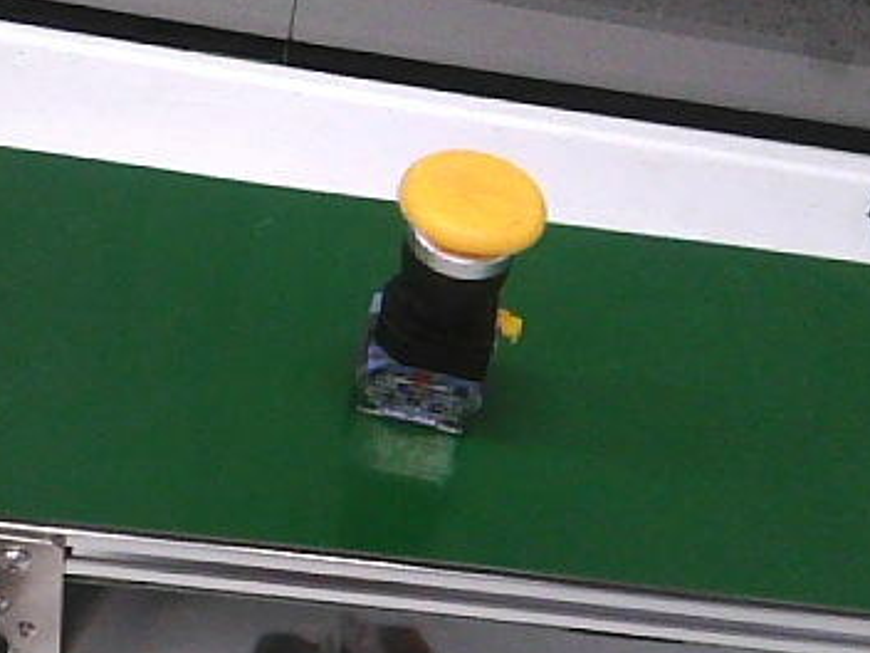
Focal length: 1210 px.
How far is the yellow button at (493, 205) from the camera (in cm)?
31.3
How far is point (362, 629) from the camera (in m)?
0.118
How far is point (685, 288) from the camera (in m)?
0.409
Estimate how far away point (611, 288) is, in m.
0.403
